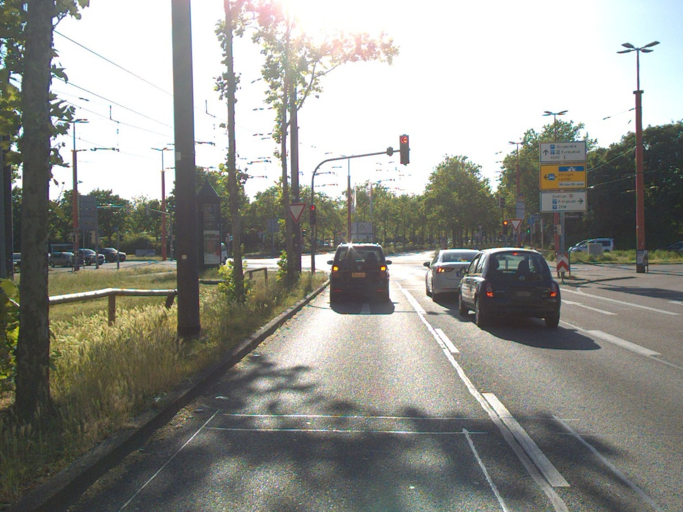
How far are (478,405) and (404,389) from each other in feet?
3.36

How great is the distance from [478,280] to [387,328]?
2117 millimetres

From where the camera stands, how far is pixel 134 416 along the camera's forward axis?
5688mm

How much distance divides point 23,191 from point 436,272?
1596cm

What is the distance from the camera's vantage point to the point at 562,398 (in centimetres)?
723

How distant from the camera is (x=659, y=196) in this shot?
7591 centimetres

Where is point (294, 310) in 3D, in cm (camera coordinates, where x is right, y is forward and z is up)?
(-106, 1622, -119)

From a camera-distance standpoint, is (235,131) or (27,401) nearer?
(27,401)

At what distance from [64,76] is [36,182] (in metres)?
0.84

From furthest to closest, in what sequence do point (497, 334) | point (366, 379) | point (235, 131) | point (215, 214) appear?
point (215, 214) > point (235, 131) > point (497, 334) > point (366, 379)

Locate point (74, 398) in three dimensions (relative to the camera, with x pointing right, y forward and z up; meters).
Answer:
(-2.24, 6.04, -1.14)

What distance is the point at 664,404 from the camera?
22.7ft

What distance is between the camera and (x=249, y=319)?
1255 centimetres

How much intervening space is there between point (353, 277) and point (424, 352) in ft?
31.6

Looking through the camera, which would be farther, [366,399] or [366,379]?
[366,379]

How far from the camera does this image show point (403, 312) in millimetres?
16781

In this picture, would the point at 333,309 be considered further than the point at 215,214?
No

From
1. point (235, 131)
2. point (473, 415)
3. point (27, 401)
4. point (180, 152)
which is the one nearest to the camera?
point (27, 401)

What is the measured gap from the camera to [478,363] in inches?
369

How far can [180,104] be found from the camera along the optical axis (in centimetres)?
1065

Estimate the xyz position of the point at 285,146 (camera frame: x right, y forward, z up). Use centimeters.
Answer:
(-190, 2415, 355)

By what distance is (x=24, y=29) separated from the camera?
534cm

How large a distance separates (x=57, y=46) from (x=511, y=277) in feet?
32.9
